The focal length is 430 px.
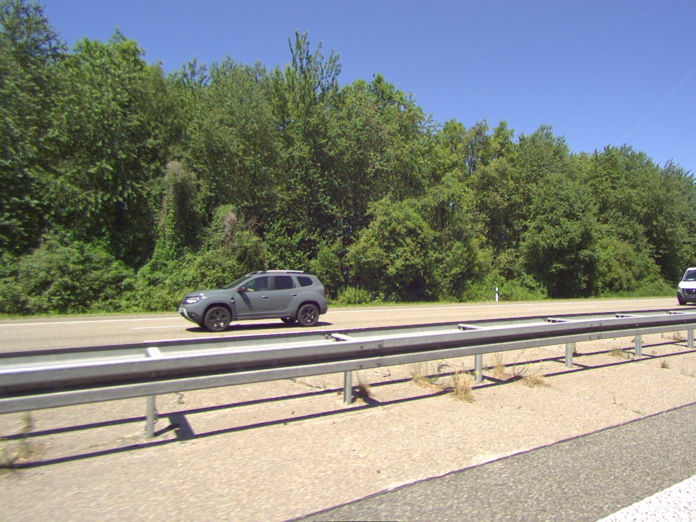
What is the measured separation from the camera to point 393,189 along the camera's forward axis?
34840 mm

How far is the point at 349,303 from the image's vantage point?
541 inches

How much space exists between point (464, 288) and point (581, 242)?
14.8 m

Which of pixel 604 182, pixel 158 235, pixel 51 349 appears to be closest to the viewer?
pixel 51 349

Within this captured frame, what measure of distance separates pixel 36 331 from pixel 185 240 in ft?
50.3

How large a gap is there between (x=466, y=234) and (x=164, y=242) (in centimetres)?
2306

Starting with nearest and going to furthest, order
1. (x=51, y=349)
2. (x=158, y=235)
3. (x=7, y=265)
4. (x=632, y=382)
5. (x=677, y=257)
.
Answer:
1. (x=632, y=382)
2. (x=51, y=349)
3. (x=7, y=265)
4. (x=158, y=235)
5. (x=677, y=257)

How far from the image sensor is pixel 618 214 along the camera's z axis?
4607 centimetres

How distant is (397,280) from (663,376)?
2578 centimetres

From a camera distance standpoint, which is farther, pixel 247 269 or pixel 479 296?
pixel 479 296

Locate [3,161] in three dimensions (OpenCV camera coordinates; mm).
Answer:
(-17617, -4901, 22634)

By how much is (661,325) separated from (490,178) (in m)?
34.5

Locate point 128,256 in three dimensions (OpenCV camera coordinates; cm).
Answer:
(-1290, -26, 2570)

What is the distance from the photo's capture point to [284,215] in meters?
30.2

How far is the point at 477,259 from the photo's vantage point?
1430 inches

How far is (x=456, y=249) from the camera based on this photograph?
112ft

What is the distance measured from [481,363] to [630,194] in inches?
2062

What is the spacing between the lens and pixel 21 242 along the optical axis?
24921 millimetres

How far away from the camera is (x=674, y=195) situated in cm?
5082

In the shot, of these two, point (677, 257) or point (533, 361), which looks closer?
point (533, 361)

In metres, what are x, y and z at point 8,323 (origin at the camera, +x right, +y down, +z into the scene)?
(-10.91, 1.93, 14.22)

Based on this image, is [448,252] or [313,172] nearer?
[313,172]

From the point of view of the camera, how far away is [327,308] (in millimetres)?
13448
